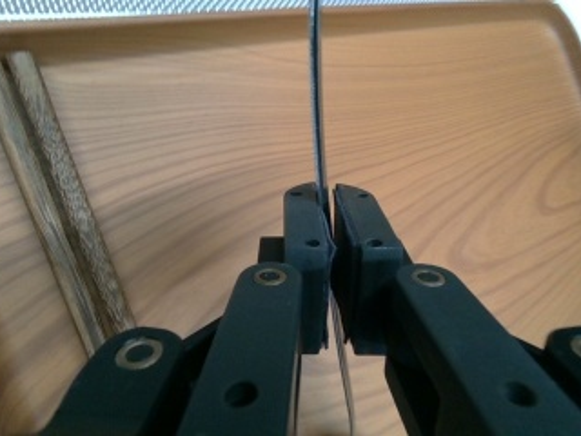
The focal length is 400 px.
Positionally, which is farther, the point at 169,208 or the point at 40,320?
the point at 169,208

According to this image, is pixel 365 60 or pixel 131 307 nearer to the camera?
pixel 131 307

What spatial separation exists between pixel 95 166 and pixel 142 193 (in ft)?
0.050

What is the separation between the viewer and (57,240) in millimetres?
106

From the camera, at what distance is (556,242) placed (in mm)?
236

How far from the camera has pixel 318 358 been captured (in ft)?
0.466

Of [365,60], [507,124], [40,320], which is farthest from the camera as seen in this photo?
[507,124]

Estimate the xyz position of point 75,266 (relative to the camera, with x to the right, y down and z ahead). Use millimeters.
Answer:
(-58, 13, 108)

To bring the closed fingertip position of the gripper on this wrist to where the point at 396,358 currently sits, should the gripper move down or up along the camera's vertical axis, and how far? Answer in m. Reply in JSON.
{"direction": "down", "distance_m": 0.027}

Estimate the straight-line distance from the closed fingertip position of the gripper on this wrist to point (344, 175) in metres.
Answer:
0.056

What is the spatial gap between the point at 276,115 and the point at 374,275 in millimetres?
90

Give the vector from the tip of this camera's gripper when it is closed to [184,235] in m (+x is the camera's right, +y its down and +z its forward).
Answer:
(-0.046, 0.004, 0.015)

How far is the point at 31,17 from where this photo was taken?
0.119 meters

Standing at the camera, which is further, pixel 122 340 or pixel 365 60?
pixel 365 60

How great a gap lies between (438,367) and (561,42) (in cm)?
32.6

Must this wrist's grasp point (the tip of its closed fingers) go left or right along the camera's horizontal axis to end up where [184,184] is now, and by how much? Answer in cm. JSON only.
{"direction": "left", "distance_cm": 4.7}

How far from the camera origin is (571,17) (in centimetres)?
31.7

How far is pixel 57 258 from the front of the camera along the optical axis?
4.16 inches

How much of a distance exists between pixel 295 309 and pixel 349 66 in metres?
0.140

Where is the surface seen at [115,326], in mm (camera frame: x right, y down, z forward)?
(-48, 30, 109)

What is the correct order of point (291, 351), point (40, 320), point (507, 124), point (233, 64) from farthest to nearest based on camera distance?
point (507, 124) > point (233, 64) > point (40, 320) > point (291, 351)

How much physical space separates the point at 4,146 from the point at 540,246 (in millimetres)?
255

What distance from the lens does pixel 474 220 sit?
200mm

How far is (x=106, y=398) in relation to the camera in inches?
2.03

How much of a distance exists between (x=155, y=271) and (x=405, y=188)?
0.376 feet

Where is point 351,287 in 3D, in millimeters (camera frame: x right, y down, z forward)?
(13, 15, 86)

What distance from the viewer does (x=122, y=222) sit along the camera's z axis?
0.389 feet
